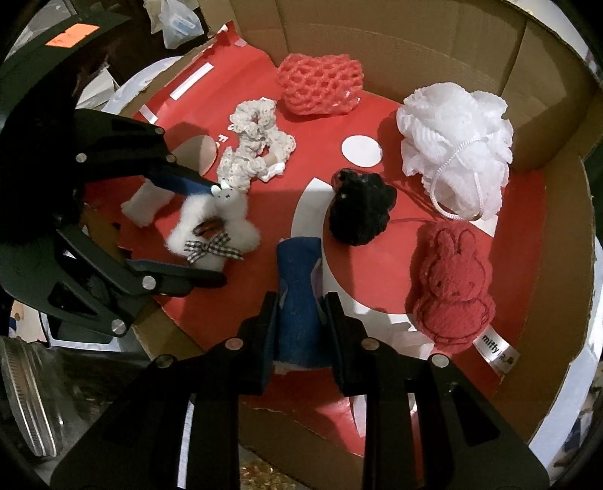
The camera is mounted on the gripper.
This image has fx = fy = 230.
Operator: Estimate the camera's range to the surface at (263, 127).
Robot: From the viewpoint of this photo, the surface at (263, 127) is 148 millimetres away.
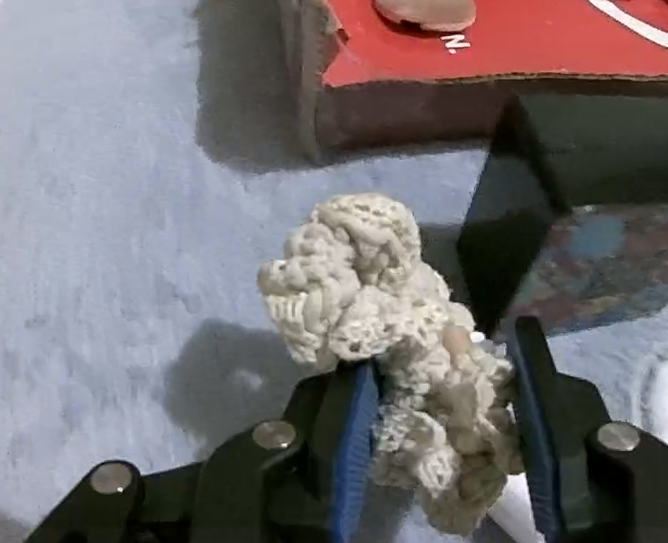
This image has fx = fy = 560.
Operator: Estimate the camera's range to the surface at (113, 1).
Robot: From the viewpoint of this photo, the surface at (113, 1) is 261 millimetres away.
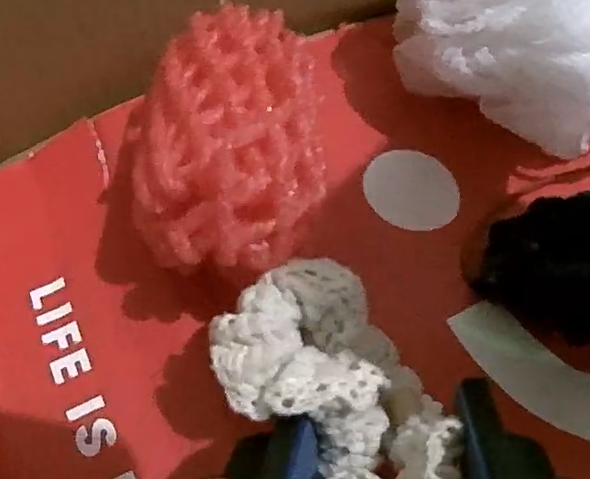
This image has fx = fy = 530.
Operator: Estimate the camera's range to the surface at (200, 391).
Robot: From the viewpoint of this photo, the surface at (200, 391) is 138 millimetres away.
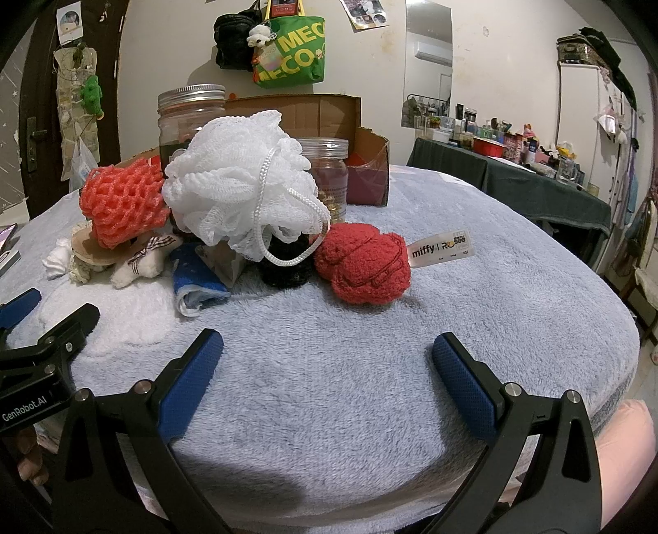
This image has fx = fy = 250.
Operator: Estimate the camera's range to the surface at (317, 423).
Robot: From the viewpoint of this photo, the surface at (317, 423) is 78 millimetres away.
